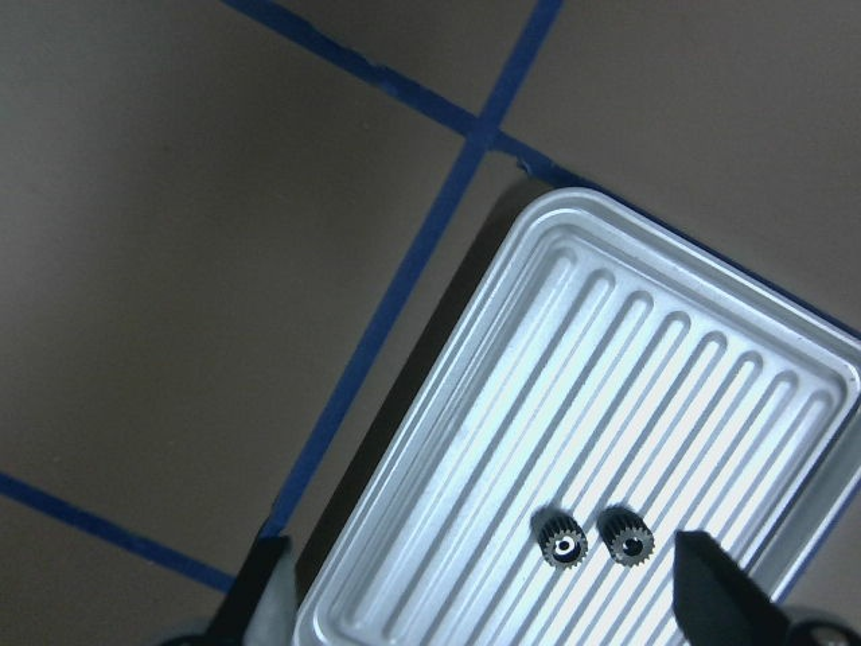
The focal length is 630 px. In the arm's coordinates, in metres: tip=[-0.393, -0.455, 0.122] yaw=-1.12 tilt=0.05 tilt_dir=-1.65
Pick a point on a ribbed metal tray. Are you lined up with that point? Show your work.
Ribbed metal tray: at (606, 362)
Going straight down, the gripper lands at: (447, 412)
Gap right in the image ≈ 0.072 m
Gap up in the image ≈ 0.021 m
Image right, in the arm's axes = (cos(yaw), sin(yaw)) = (cos(-1.12), sin(-1.12)) = (0.436, -0.900)
Image up, in the arm's axes = (-sin(yaw), cos(yaw)) = (0.900, 0.436)
Move = gap right × image right + gap up × image up = 0.072 × (0.436, -0.900) + 0.021 × (0.900, 0.436) = (0.050, -0.056) m
New position = tip + move = (-0.393, -0.455) + (0.050, -0.056) = (-0.343, -0.511) m
Distance to move = √(0.050² + (-0.056)²) = 0.075 m
Lined up (within 0.02 m)? 0.075 ≥ 0.02, so no
